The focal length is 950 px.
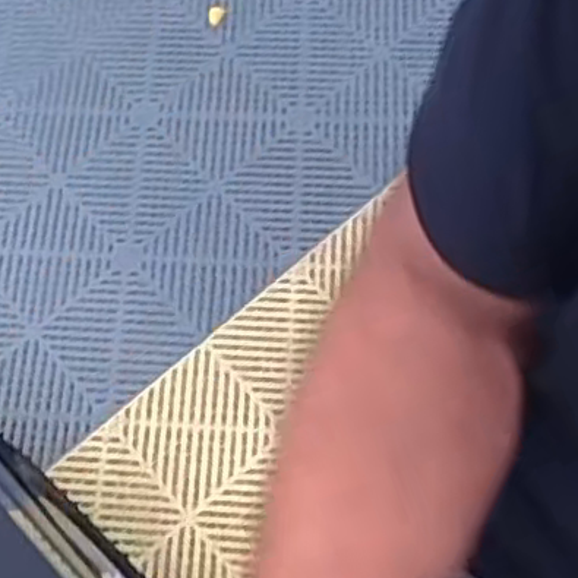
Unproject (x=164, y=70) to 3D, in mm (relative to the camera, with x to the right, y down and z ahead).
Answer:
(-220, -387, 1656)

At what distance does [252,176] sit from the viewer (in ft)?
5.226

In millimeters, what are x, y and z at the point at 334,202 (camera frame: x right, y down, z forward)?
(74, -142, 1567)

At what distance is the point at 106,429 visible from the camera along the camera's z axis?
4.704 feet

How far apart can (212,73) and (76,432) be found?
0.665m

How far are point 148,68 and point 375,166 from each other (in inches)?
17.37

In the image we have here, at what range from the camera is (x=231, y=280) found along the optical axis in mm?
1527

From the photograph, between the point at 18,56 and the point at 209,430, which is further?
the point at 18,56

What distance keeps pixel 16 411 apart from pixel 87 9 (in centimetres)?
74.0

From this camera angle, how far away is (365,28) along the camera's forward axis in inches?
65.09

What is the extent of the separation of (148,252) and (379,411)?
1.199 metres

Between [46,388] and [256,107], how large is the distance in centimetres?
59.5

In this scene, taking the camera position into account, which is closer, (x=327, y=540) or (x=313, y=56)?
(x=327, y=540)

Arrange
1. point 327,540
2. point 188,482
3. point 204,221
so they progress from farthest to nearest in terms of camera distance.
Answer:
1. point 204,221
2. point 188,482
3. point 327,540

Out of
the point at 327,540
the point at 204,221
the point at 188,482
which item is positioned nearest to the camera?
the point at 327,540

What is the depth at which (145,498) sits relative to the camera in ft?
4.589

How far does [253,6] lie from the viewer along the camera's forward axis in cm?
168.7

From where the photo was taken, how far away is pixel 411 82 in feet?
5.315

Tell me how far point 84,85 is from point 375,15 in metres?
0.525

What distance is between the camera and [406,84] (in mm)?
1621

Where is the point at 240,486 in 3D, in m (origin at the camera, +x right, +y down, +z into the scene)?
(-0.072, 0.293, 1.411)

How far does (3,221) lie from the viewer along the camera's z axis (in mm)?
1540

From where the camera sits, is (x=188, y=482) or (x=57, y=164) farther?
(x=57, y=164)
